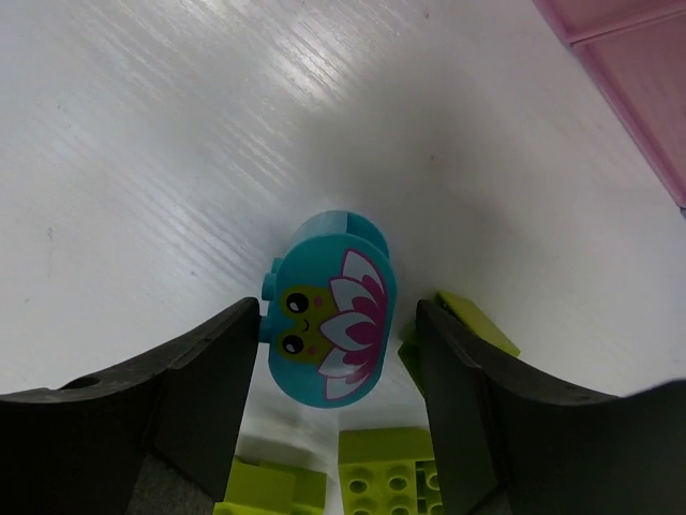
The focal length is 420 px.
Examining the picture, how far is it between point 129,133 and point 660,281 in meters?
0.206

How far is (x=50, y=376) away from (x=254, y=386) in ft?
0.284

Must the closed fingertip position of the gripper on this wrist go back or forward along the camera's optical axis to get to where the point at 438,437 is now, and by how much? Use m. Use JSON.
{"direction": "back", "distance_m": 0.045}

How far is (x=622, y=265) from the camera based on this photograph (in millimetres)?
161

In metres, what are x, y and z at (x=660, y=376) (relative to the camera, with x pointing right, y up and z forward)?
(0.131, -0.052, 0.177)

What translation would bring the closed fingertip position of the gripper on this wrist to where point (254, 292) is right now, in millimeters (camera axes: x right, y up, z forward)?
(-32, 4, 15)

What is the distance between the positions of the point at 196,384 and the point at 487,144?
0.390ft

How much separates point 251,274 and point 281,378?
4.3cm

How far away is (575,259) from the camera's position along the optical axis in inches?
6.31

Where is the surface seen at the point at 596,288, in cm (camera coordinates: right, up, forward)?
(9.6, -1.3, 16.4)

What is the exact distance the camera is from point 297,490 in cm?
17.9

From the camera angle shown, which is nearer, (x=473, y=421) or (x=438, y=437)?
(x=473, y=421)

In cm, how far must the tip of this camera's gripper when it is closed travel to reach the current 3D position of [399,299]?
2.9

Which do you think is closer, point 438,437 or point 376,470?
point 438,437

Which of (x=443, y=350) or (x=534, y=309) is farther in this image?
(x=534, y=309)

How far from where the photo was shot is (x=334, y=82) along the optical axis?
140mm

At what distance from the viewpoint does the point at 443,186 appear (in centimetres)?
15.1

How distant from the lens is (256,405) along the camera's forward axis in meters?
0.181

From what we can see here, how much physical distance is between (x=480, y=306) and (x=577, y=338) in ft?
0.144

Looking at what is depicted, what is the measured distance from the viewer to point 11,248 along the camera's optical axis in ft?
0.520

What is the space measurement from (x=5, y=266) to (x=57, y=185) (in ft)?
0.136

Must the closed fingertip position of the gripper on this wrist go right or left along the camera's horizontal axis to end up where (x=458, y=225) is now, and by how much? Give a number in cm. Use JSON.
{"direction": "right", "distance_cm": 4.5}

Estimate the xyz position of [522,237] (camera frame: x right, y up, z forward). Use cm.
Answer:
(6.4, 0.6, 15.7)

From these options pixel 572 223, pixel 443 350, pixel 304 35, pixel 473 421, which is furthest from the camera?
pixel 572 223

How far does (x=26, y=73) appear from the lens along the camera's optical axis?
0.139 metres

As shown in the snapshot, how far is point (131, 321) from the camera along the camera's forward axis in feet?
0.552

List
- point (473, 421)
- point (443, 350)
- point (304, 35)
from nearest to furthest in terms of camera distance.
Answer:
point (473, 421) → point (443, 350) → point (304, 35)
